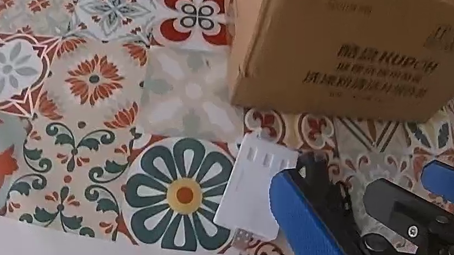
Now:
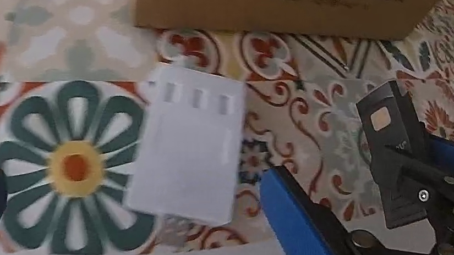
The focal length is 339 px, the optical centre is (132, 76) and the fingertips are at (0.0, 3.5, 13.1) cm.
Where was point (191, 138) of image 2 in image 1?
[260, 185]
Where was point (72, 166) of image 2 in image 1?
[182, 194]
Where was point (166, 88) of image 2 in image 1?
[248, 150]
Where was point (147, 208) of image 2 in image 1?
[226, 225]
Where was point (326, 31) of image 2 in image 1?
[363, 114]
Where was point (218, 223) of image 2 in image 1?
[268, 239]
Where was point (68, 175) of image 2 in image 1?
[179, 199]
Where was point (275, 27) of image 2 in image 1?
[326, 111]
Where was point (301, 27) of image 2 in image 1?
[346, 111]
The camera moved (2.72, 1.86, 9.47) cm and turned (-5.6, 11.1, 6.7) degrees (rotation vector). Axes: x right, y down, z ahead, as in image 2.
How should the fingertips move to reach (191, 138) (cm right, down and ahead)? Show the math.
In image 1: (260, 185)
Lens distortion: too large to triangulate
Depth by eye: about 15.3 cm
Right of the camera = (x - centre x) * depth / focal length = (191 - 132) * 15.3 / 339 = 2.7 cm
Down from the camera = (y - centre y) * depth / focal length = (138 - 76) * 15.3 / 339 = 2.8 cm
Offset = (right, down, depth) - fingertips = (2.7, 2.8, 15.3) - (0.0, 3.5, 13.1) = (2.7, -0.7, 2.2) cm
Would closing now pinch that exact spot? no
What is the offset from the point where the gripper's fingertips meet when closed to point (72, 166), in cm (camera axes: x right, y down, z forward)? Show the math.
In image 1: (182, 194)
Lens distortion: too large to triangulate
Depth by eye: about 15.9 cm
Right of the camera: about -2.9 cm
Down from the camera: about 4.4 cm
Offset = (right, down, depth) - fingertips = (-2.9, 4.4, 15.9) - (0.0, 3.5, 13.1) = (-2.9, 0.9, 2.8) cm
Would closing now pinch that exact spot? no
